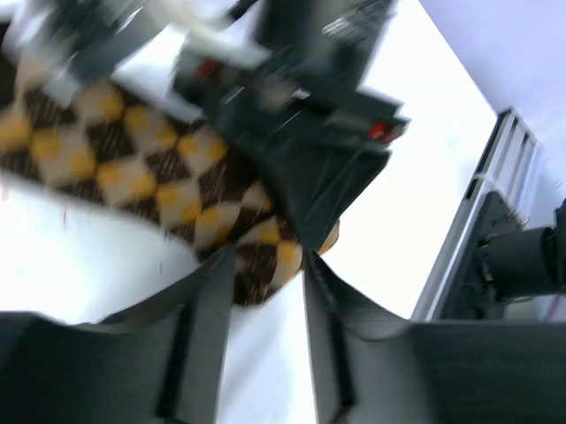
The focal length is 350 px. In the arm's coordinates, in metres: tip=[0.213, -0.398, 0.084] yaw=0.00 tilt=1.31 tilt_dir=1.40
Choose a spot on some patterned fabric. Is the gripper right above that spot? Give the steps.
Patterned fabric: pixel (110, 152)
Spot straight below the gripper: (207, 280)
Offset right in the picture ≈ -0.066 m
Offset up in the picture ≈ 0.062 m
Picture right, in the arm's axes = (cos(yaw), sin(yaw)) = (cos(0.00), sin(0.00)) = (1.000, 0.000)
Picture up, in the arm's axes = (-sin(yaw), cos(yaw)) = (0.000, 1.000)
Move = offset right × picture right + offset up × picture up = -0.066 × (1.000, 0.000) + 0.062 × (0.000, 1.000) = (-0.066, 0.062) m
Target = tip + move = (0.213, -0.398) + (-0.066, 0.062) = (0.147, -0.336) m
Distance to move = √((-0.066)² + 0.062²) = 0.091 m
Lined up (within 0.02 m)? 0.091 ≥ 0.02, so no
